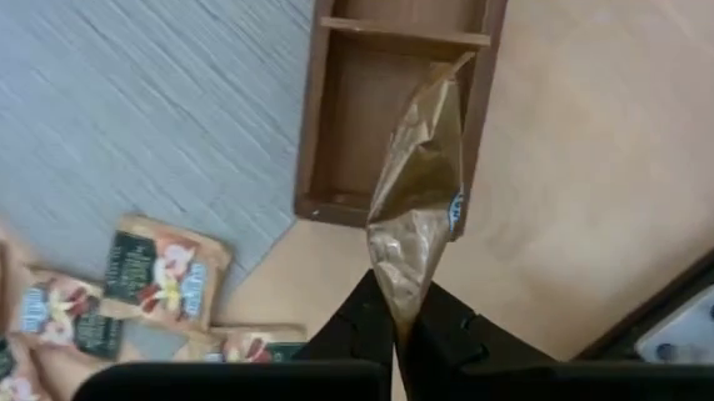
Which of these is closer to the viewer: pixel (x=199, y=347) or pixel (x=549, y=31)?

pixel (x=549, y=31)

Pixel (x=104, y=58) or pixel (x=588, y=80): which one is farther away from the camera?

pixel (x=104, y=58)

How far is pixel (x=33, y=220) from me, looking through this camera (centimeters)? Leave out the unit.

26.0

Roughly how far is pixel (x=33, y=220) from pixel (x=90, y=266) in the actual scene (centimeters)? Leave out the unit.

4.8

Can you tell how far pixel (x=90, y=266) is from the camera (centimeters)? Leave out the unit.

25.9

